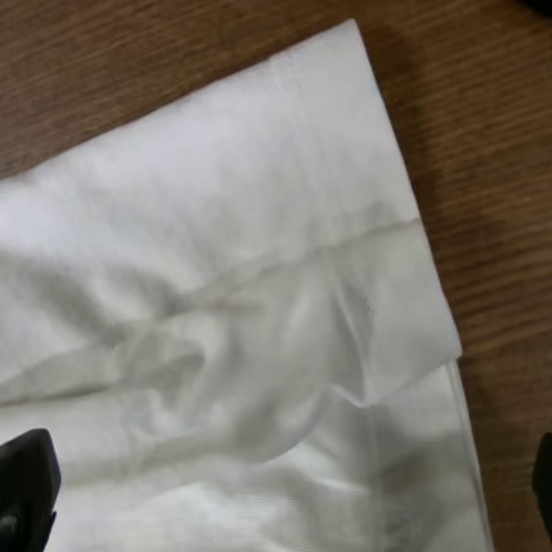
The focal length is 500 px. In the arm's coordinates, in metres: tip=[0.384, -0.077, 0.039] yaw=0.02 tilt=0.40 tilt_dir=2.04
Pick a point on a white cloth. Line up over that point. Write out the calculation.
White cloth: at (166, 299)
Where the gripper would land: (338, 383)
Offset right in the image ≈ -0.054 m
Offset up in the image ≈ 0.023 m
Image right, in the arm's axes = (cos(yaw), sin(yaw)) = (cos(0.02), sin(0.02)) = (1.000, 0.020)
Image up, in the arm's axes = (-sin(yaw), cos(yaw)) = (-0.020, 1.000)
Move = offset right × image right + offset up × image up = -0.054 × (1.000, 0.020) + 0.023 × (-0.020, 1.000) = (-0.054, 0.022) m
Target = tip + move = (0.384, -0.077) + (-0.054, 0.022) = (0.330, -0.055) m
Length of the move = √((-0.054)² + 0.022²) = 0.058 m
Already lined up (within 0.02 m)? 0.058 ≥ 0.02, so no
